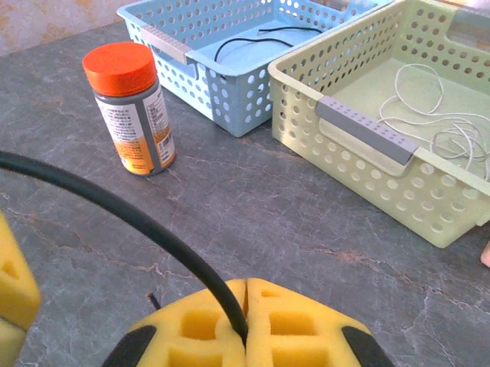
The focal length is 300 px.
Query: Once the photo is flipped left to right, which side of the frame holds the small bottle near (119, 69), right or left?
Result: Right.
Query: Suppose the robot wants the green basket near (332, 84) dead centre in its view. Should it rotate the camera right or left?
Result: Right.
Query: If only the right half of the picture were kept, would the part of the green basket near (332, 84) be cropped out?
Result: No.
